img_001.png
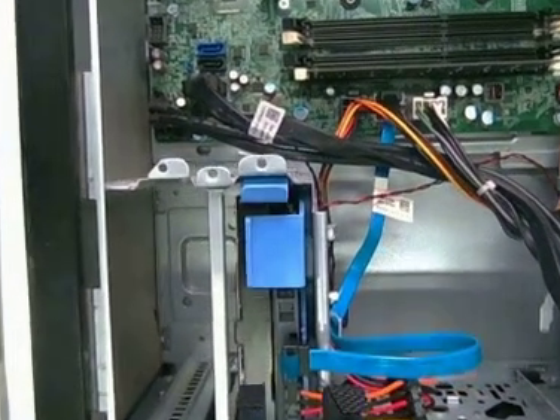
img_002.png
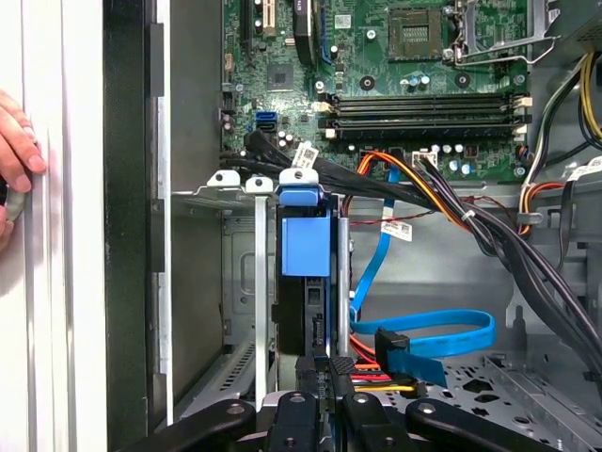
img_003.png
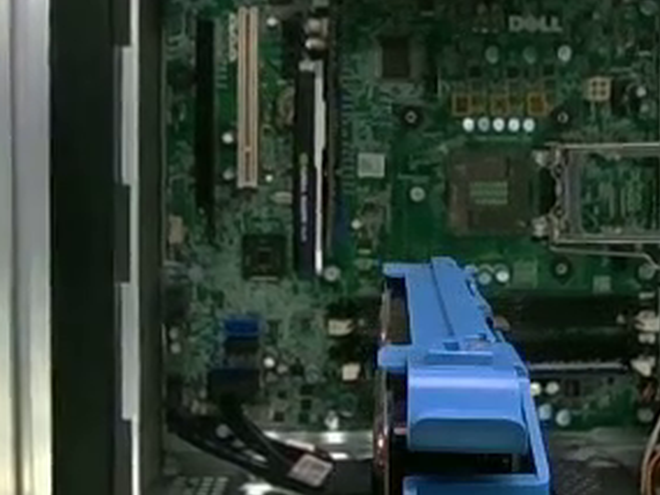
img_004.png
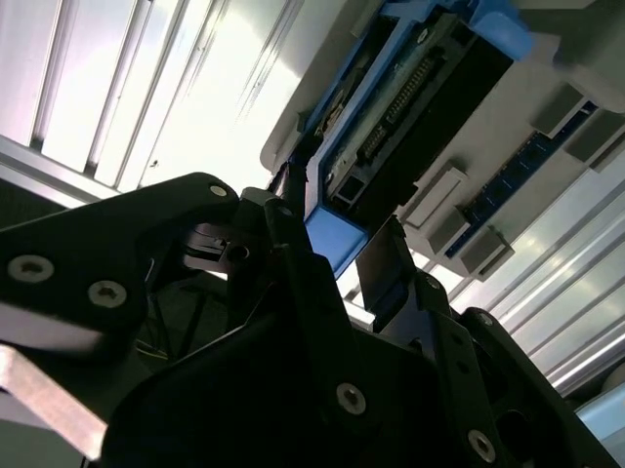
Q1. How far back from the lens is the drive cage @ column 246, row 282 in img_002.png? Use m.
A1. 0.326 meters.

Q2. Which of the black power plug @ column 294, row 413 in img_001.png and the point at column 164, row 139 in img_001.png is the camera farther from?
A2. The point at column 164, row 139 in img_001.png.

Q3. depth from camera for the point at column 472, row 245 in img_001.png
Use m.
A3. 0.370 meters.

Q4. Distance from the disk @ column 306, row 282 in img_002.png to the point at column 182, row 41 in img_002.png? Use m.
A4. 0.160 meters.

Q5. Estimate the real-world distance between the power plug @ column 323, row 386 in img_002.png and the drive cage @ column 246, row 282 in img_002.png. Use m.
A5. 0.198 meters.

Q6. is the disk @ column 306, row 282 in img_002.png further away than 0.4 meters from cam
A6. No.

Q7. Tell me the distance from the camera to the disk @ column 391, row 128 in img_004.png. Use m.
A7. 0.120 meters.

